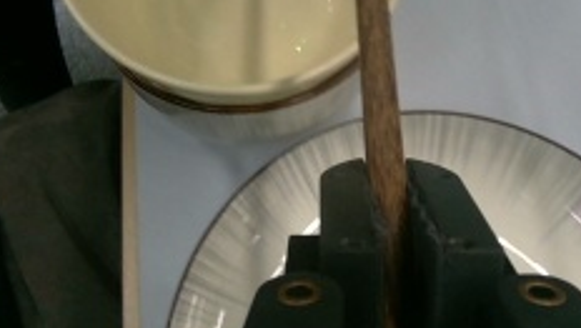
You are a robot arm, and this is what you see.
I want to know how far the point at <449, 289> is from the camera. Write numbers in words.
Answer:
Seven centimetres
Would you say the point at <48, 291> sits under 60 centimetres away from the camera?
Answer:
Yes
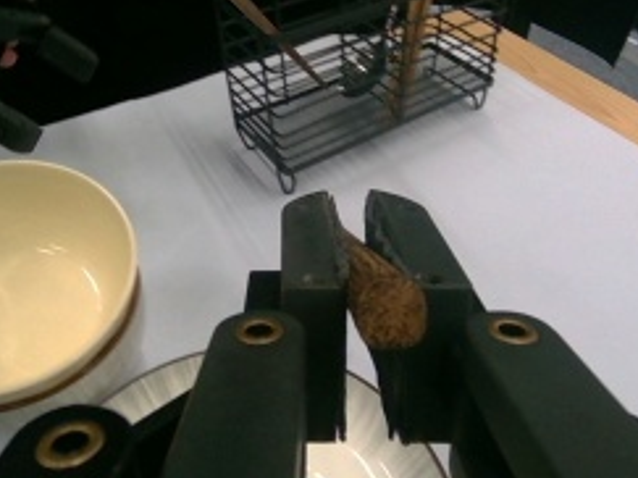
I want to know how far the point at <613, 153> is from the camera. Write numbers in words.
Answer:
Forty-four centimetres
Would you say the point at <615, 313> sits under 70 centimetres away from the camera?
Answer:
Yes
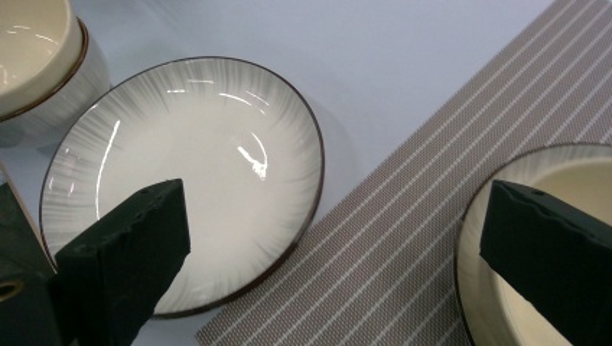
I want to know how far the point at <371, 271> is from the camera. Write numbers in words.
Answer:
Twenty centimetres
Would you say the point at <344, 183> sits under 12 centimetres away from the camera?
Answer:
No
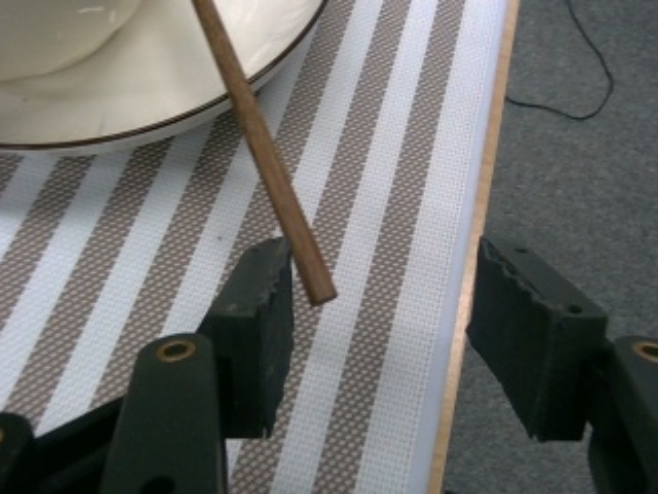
I want to know how far the point at <241, 151> is from the camera. Write numbers in words.
Answer:
Sixteen centimetres
Would you say the point at <381, 159> sits under 29 centimetres away from the camera?
Answer:
Yes
